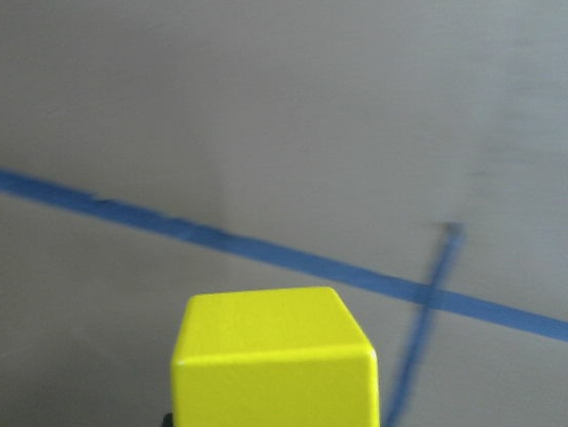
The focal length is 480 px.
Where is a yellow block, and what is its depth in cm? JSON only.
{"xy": [275, 357], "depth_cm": 12.2}
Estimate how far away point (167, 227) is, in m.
0.22
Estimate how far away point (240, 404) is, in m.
0.12
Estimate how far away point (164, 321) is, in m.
0.22
